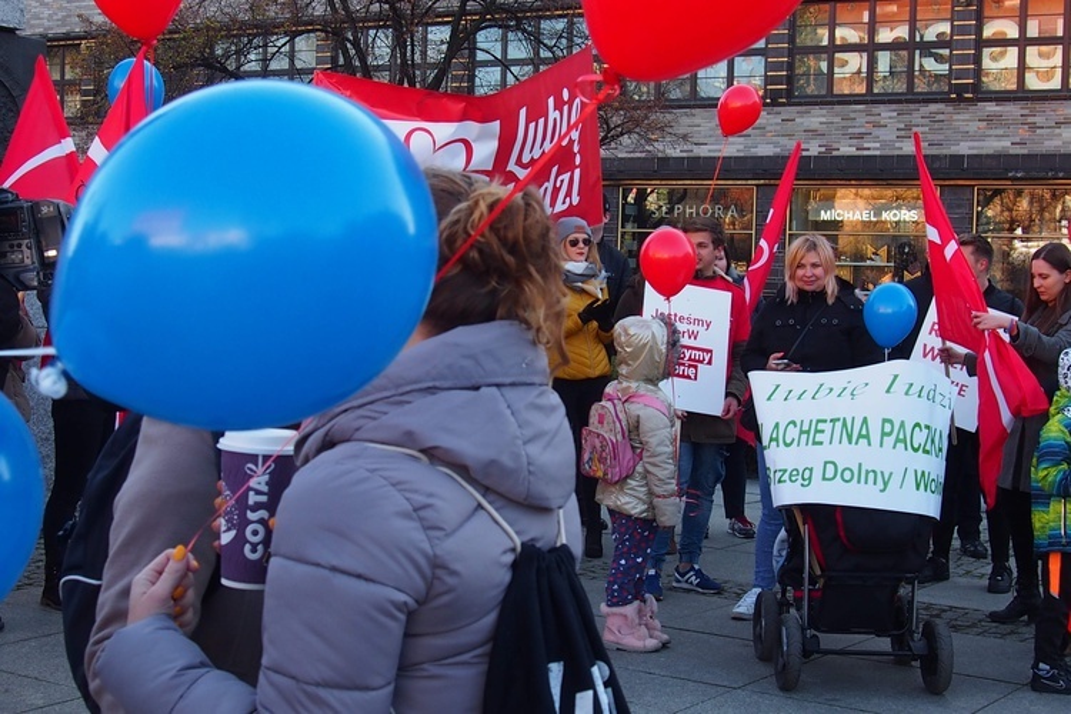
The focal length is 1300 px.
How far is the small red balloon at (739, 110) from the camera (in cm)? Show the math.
Edges: (737, 83), (737, 135)
Real size ≈ 31.9 cm
Size in pixels = 135 - 83 = 52 px
Depth = focal length × real size / size in pixels = 1300 × 31.9 / 52 = 797.5 cm
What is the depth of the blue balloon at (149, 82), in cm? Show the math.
Edges: (106, 84), (164, 84)
Real size ≈ 27.6 cm
Size in pixels = 164 - 106 = 58 px
Depth = focal length × real size / size in pixels = 1300 × 27.6 / 58 = 618.6 cm
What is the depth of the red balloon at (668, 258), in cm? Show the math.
Edges: (646, 239), (689, 282)
Real size ≈ 30.6 cm
Size in pixels = √((689 - 646)² + (282 - 239)²) = 61 px
Depth = focal length × real size / size in pixels = 1300 × 30.6 / 61 = 652.1 cm
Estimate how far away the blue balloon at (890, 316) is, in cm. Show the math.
Edges: (888, 282), (889, 350)
Real size ≈ 30.9 cm
Size in pixels = √((889 - 888)² + (350 - 282)²) = 68 px
Depth = focal length × real size / size in pixels = 1300 × 30.9 / 68 = 590.7 cm
